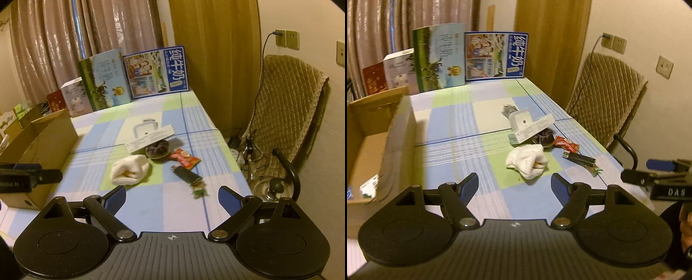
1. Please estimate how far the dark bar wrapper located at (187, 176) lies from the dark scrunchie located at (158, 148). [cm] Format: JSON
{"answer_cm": 9.9}
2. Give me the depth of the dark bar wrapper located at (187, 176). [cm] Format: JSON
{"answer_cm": 31.8}
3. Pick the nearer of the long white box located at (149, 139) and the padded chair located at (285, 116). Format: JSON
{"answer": "long white box"}
